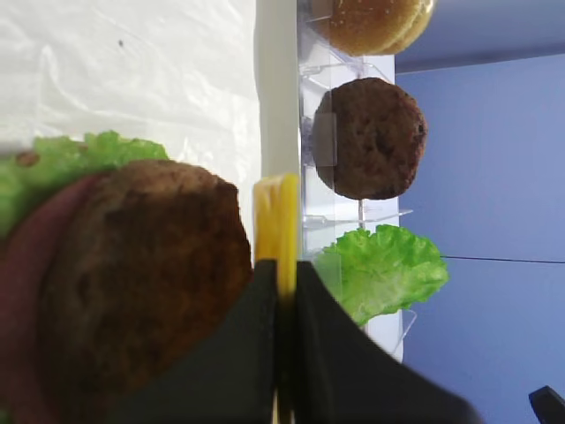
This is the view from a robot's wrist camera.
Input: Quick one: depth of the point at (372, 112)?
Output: 31.2 centimetres
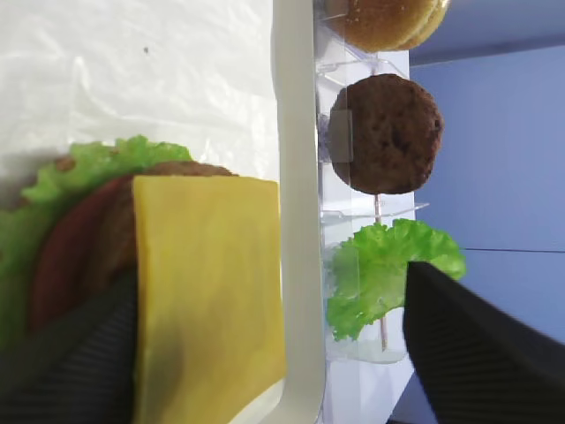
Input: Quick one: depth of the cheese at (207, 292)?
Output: 13.7 centimetres
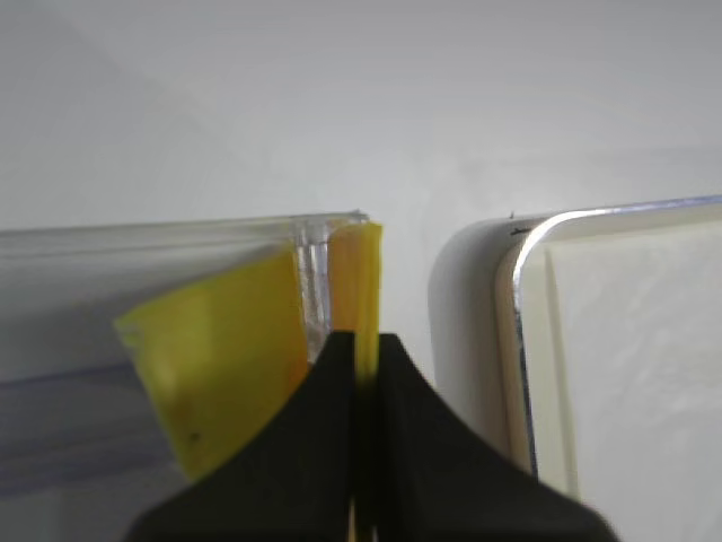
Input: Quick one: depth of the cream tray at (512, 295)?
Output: 20.6 centimetres
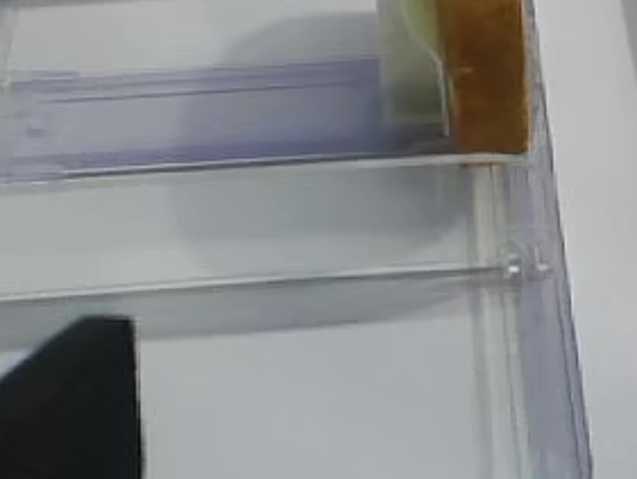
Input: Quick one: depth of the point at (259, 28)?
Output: 36.9 centimetres
